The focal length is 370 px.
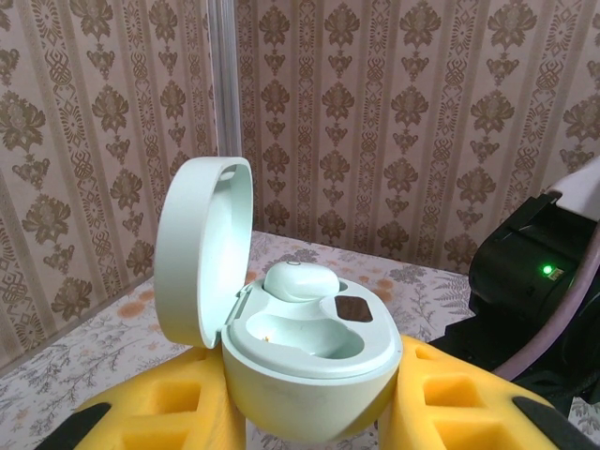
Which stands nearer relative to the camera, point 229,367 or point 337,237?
point 229,367

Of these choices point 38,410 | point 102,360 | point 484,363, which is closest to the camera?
point 484,363

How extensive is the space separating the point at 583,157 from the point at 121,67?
30.30 inches

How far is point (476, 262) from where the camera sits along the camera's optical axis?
22.6cm

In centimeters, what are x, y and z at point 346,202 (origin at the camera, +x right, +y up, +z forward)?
(9.5, 5.2, 80.5)

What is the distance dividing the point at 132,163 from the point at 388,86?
1.590 feet

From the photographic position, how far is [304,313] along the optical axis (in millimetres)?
87

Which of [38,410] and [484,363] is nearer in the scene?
[484,363]

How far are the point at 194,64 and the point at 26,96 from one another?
33.5 cm

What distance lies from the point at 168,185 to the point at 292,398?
722mm

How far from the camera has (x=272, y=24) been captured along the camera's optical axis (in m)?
0.725

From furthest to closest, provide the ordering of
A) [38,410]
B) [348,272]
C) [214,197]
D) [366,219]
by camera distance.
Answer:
[366,219] > [348,272] > [38,410] > [214,197]

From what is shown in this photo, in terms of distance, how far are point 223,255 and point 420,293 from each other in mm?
593

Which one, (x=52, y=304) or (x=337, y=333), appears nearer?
(x=337, y=333)

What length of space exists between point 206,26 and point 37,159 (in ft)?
1.430

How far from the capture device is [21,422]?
0.403m

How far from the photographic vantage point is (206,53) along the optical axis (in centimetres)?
75.6

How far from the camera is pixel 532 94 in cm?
59.5

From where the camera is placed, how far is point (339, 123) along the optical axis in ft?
2.442

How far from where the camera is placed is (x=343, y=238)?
0.843 m

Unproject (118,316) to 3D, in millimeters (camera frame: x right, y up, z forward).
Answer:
(-289, -142, 569)

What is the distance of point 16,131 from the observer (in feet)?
1.511

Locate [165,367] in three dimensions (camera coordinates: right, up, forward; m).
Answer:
(-0.028, -0.028, 0.073)
